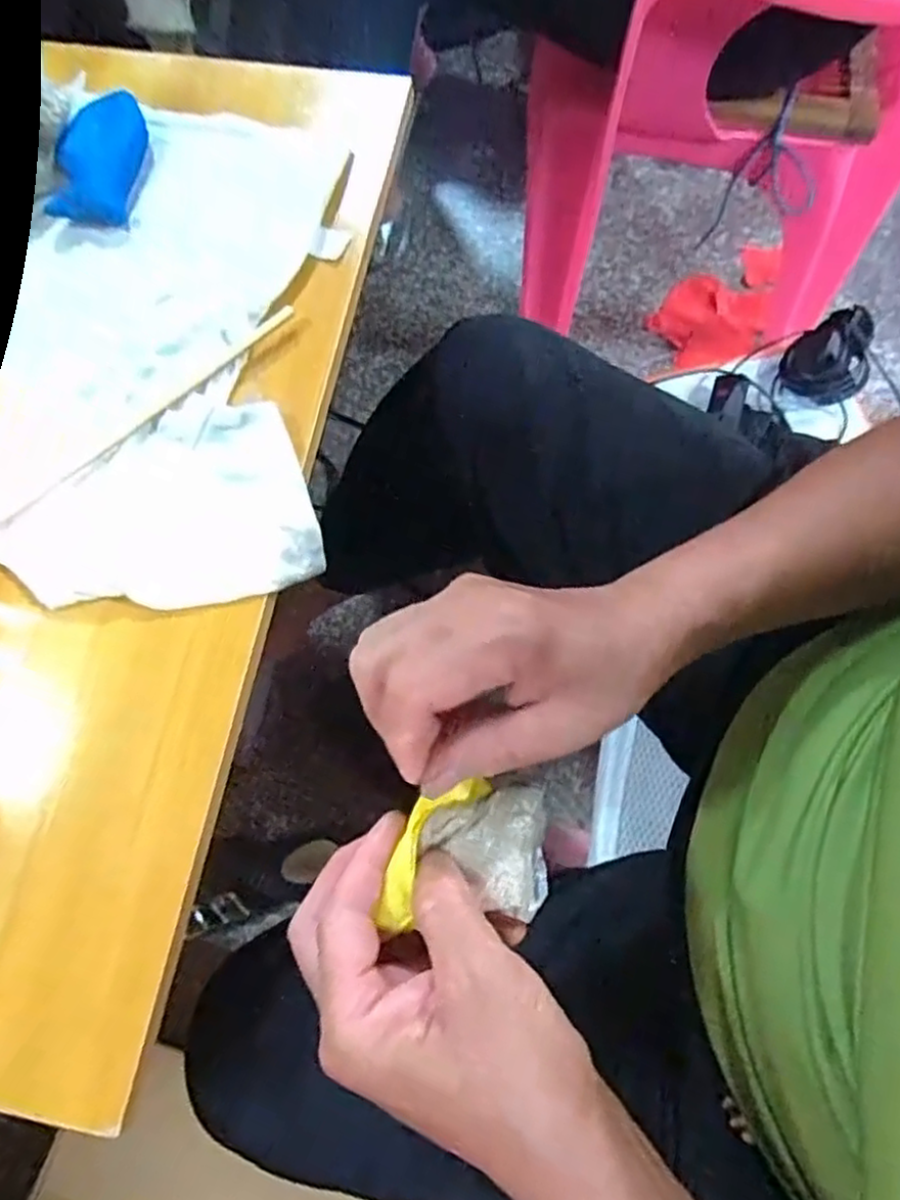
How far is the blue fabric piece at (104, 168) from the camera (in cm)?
43.9
